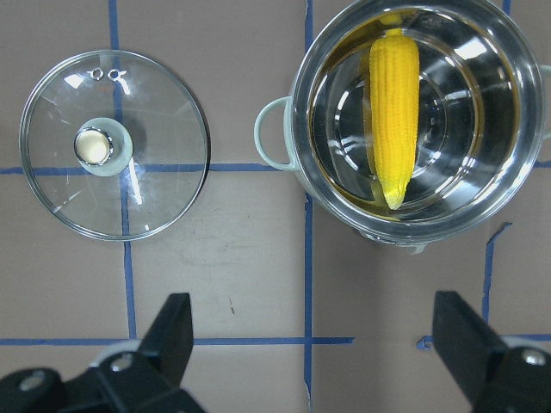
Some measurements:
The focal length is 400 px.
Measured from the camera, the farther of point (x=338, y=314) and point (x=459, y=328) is point (x=338, y=314).
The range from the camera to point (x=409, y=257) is 52 cm.
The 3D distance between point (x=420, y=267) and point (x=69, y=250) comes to 46 cm.
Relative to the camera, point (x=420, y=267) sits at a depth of 52 cm.
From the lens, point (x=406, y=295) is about 53 cm away.
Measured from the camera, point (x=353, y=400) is 55 cm away.
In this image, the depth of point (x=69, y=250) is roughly 52 cm.
